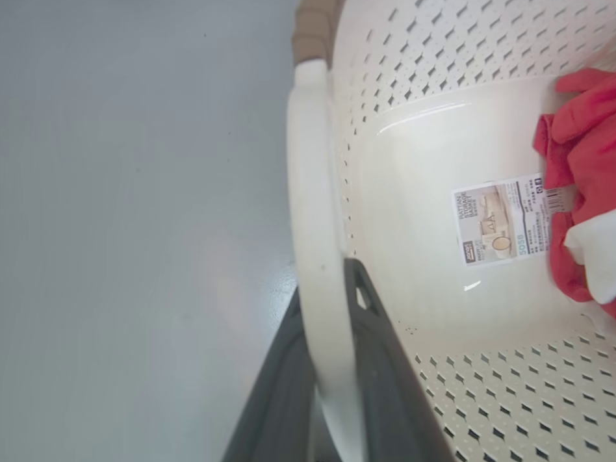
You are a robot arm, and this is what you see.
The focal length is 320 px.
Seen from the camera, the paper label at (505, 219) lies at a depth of 20.8 centimetres.
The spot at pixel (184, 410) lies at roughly 22.7 centimetres from the camera.
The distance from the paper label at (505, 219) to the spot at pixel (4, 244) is 34.0 centimetres.
